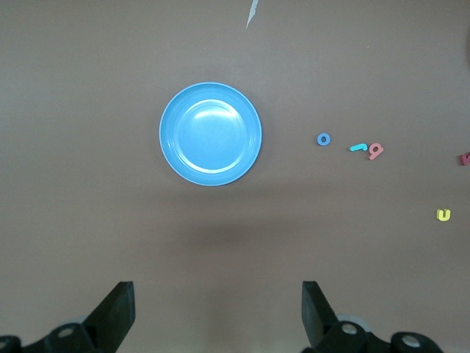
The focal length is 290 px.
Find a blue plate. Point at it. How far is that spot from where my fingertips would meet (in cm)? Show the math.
Where the fingertips would meet: pixel (219, 287), depth ~ 16.4 cm
Blue plate: pixel (211, 133), depth ~ 56.5 cm
Forward = object depth - fingertip depth = 56.5 - 16.4 = 40.1 cm
Right of the fingertips ~ -4.0 cm
Down from the fingertips ~ -15.4 cm
Straight-line distance = sqrt(forward**2 + right**2 + down**2) = sqrt(40.1**2 + (-4.0)**2 + (-15.4)**2) = 43.1 cm
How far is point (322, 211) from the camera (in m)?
0.598
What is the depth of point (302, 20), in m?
0.529
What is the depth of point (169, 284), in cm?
62.9
